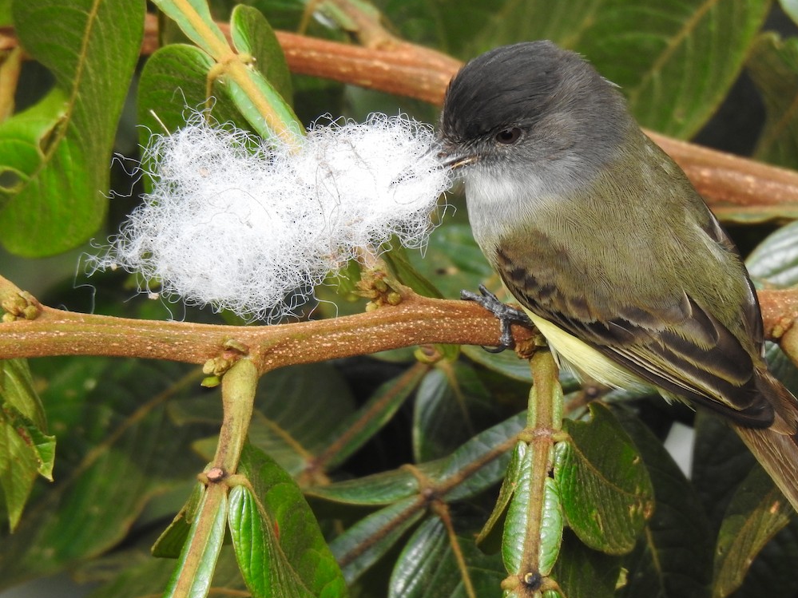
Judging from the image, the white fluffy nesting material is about 0.060 m long.
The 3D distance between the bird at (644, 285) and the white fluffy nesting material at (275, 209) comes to 0.074 m.
